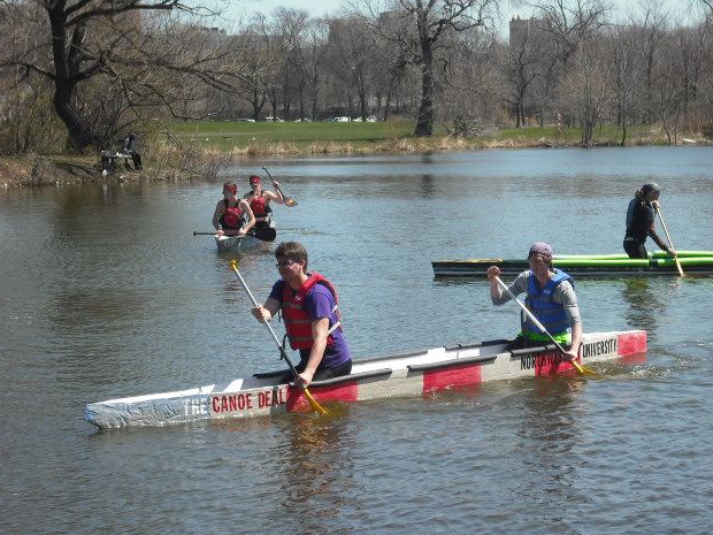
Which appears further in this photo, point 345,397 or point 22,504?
point 345,397

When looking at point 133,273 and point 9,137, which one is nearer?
point 133,273

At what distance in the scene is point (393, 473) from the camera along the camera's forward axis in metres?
8.99

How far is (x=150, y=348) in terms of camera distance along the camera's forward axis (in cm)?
1381

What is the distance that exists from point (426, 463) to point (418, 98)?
70.0 meters

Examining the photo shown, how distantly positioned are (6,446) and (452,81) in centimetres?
6931

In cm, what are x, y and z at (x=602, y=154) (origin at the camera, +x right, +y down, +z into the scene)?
(1453, -667, 6235)

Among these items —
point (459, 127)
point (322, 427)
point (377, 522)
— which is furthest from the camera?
point (459, 127)

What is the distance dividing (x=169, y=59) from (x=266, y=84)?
13.5 feet

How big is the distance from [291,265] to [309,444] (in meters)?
1.68

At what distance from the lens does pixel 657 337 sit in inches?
545

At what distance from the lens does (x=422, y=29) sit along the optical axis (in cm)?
7409

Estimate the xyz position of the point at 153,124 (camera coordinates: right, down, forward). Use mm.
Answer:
(-8596, -6039, 44635)

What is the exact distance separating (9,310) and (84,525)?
9140mm

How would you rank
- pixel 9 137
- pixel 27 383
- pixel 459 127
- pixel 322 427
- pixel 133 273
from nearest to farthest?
pixel 322 427
pixel 27 383
pixel 133 273
pixel 9 137
pixel 459 127

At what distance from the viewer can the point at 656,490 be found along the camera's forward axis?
844cm

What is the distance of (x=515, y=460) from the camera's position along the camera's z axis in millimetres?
9247

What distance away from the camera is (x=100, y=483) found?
8.87 meters

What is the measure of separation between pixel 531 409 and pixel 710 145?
6245cm

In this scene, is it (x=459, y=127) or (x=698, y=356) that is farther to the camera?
(x=459, y=127)

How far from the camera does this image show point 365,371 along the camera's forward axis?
438 inches

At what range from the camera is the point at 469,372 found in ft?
37.0

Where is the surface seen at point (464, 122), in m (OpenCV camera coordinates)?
(7.91, -10.66, 77.52)
